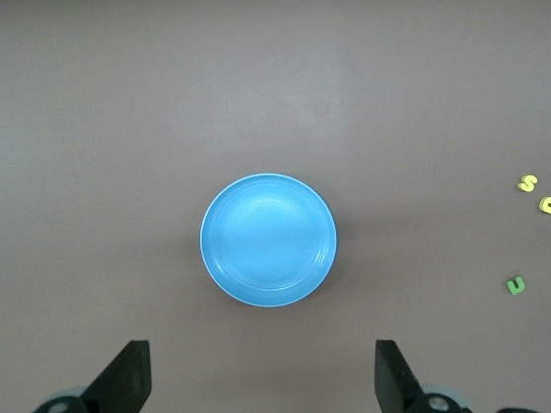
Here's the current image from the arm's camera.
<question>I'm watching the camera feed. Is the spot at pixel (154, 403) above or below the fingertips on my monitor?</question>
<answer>below</answer>
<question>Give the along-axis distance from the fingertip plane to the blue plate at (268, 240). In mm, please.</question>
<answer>409</answer>
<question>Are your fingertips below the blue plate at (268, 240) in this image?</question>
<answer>yes</answer>
